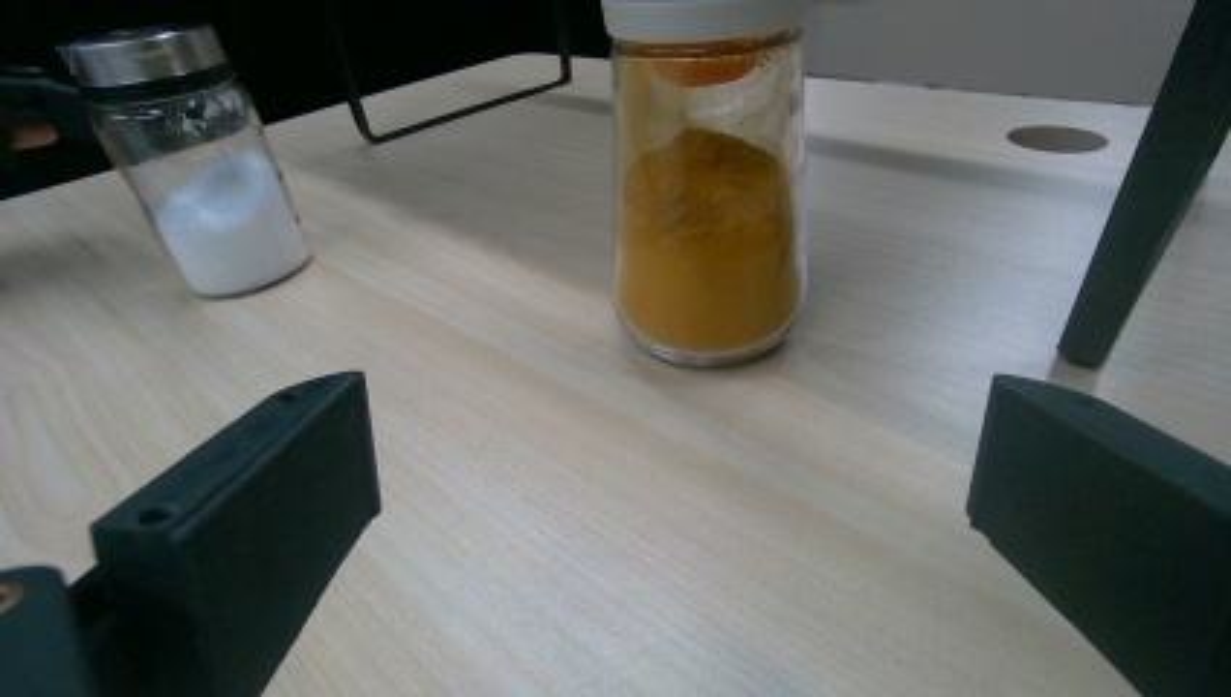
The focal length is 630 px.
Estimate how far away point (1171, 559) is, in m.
0.06
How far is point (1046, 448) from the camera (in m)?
0.07
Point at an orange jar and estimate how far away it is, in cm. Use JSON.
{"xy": [712, 181], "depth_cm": 20.4}
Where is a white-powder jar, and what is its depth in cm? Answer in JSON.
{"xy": [195, 161], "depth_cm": 28.3}
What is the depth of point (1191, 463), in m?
0.06
